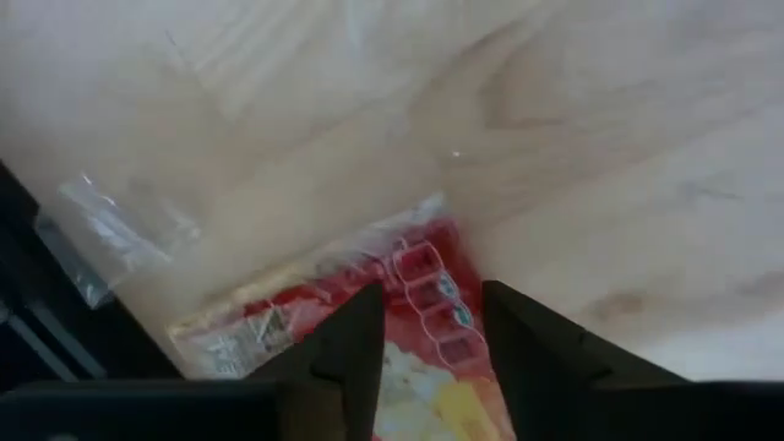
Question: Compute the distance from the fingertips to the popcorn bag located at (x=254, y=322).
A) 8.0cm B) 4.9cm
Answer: A) 8.0cm

